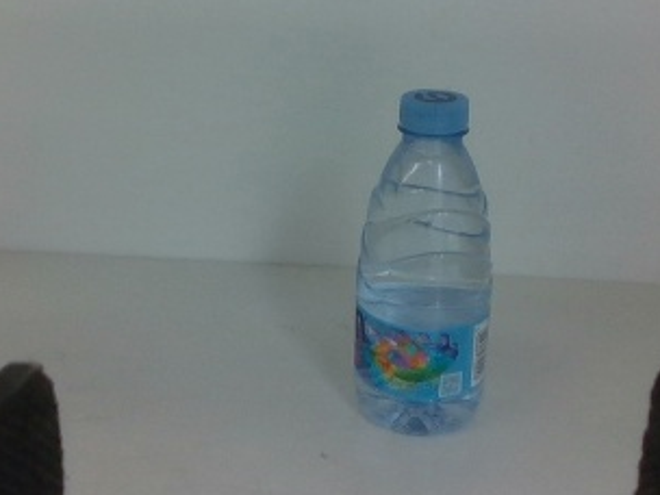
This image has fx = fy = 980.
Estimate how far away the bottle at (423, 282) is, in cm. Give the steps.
True size ≈ 16.7 cm
Endpoints: (420, 433), (429, 90)
Size in the image = √((429 − 420)² + (433 − 90)²) = 343 px
Depth = focal length × true size ÷ size in the image = 980 × 16.7 ÷ 343 = 47.7 cm
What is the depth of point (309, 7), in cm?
62.3
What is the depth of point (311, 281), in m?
0.654
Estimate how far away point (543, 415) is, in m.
0.508
